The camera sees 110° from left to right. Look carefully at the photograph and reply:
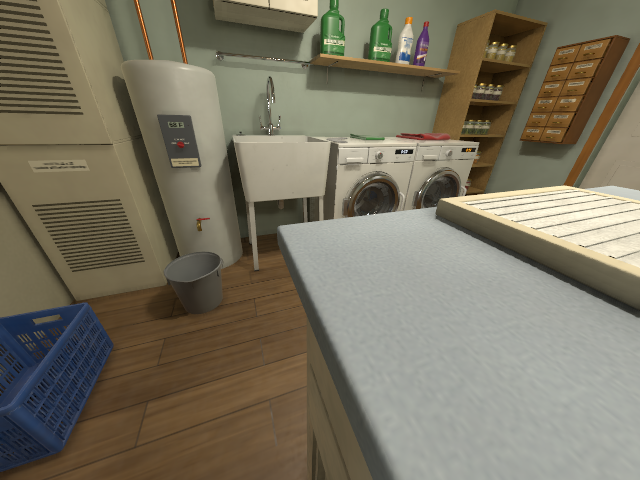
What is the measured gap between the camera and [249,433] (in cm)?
79.5

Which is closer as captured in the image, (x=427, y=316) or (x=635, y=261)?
(x=427, y=316)

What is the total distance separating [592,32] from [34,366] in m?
3.798

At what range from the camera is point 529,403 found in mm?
112

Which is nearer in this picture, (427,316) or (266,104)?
(427,316)

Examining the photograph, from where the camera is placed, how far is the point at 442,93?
2.082 meters

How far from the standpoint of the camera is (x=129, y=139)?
1.245 metres

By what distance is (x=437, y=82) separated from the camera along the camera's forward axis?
2.045m

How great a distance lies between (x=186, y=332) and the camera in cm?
115.7

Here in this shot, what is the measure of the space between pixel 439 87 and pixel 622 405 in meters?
2.634

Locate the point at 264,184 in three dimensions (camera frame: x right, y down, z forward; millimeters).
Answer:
(-332, -332, 1353)

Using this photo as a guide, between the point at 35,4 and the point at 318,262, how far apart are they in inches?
57.78

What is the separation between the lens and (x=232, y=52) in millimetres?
1477

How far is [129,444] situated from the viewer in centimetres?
76.0

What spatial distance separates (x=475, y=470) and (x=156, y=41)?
6.751 feet

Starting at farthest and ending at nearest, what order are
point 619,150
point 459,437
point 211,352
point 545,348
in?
1. point 619,150
2. point 211,352
3. point 545,348
4. point 459,437

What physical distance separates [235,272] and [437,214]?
4.991 ft

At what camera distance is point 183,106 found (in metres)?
1.159

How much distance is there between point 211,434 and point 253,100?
6.203ft

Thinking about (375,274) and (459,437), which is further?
(375,274)

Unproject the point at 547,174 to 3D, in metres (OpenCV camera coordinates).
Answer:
(1.953, -0.562, 1.940)

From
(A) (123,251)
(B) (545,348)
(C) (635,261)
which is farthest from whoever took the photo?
(A) (123,251)

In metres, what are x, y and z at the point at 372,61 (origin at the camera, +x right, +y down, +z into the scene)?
(0.364, -1.238, 1.567)
